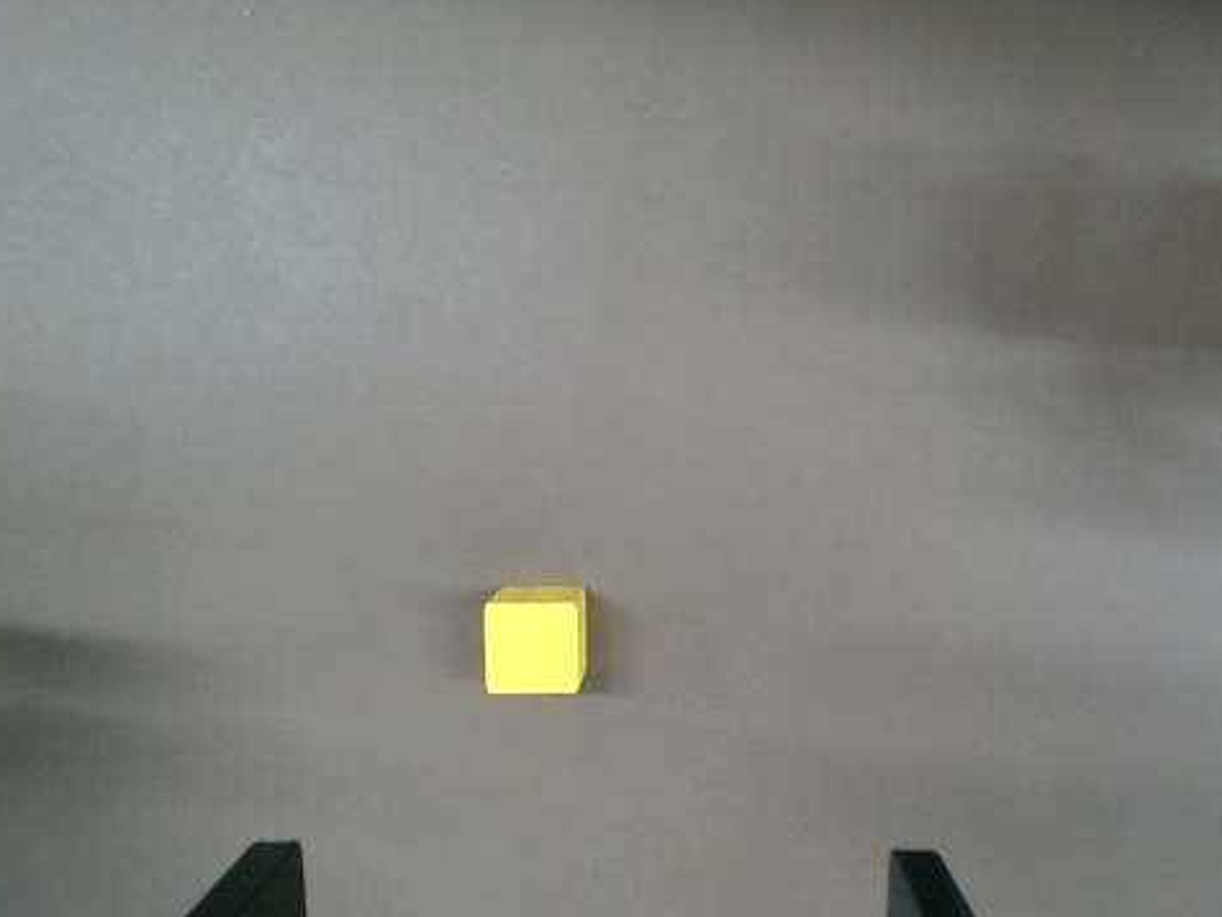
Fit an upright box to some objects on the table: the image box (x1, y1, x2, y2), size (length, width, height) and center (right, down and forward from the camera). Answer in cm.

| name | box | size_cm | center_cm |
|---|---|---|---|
| yellow cube | [483, 586, 588, 696] | [5.2, 5.0, 5.0] | [-3.8, 9.7, 54.7] |

